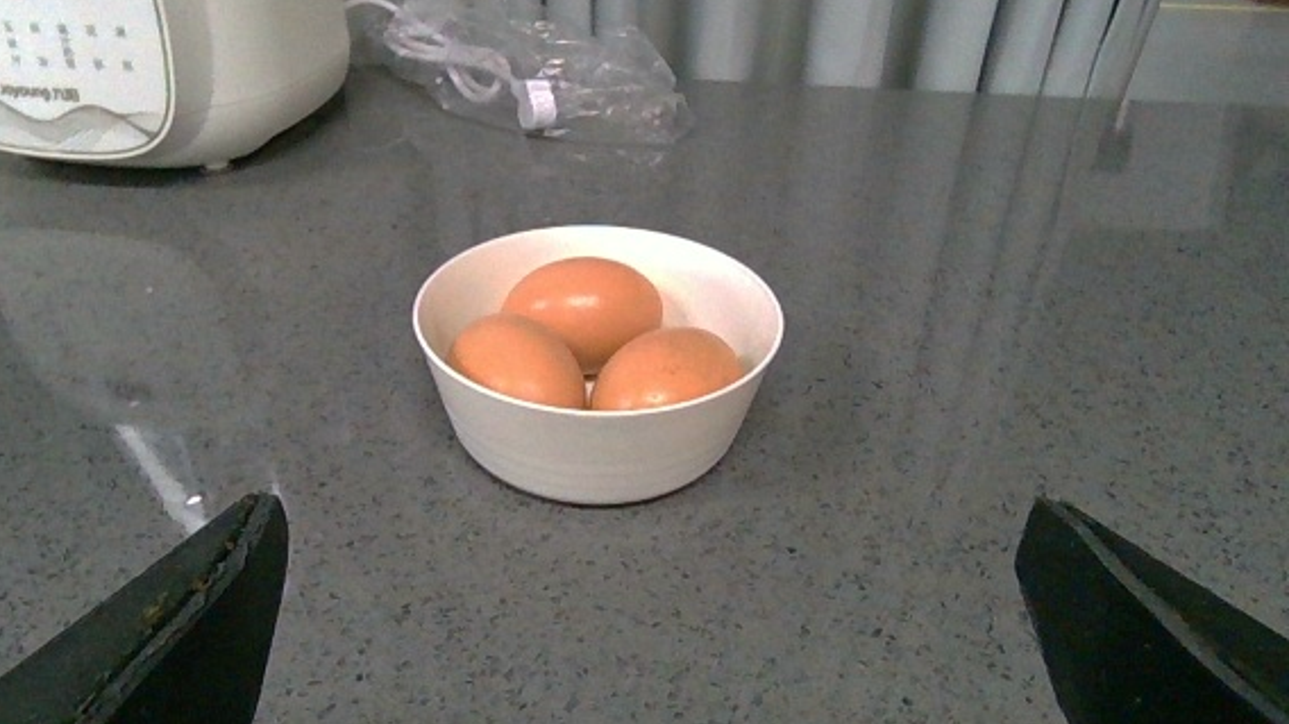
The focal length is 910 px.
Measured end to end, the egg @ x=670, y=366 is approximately 4.3 centimetres.
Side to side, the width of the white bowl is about 10.3 centimetres.
